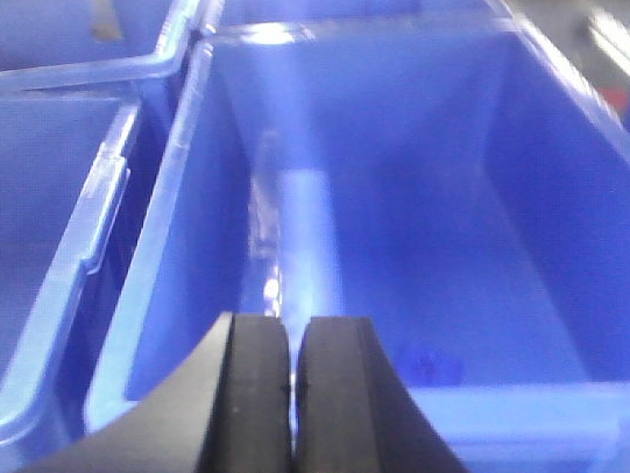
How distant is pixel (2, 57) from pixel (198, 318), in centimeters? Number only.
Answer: 62.1
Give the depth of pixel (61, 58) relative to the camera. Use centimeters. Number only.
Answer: 82.1
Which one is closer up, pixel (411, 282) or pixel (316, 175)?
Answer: pixel (411, 282)
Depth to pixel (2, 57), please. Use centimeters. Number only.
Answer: 81.4
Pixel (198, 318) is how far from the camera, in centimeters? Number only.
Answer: 43.1
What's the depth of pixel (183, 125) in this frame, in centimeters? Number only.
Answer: 47.1
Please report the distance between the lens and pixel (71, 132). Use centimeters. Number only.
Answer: 53.0
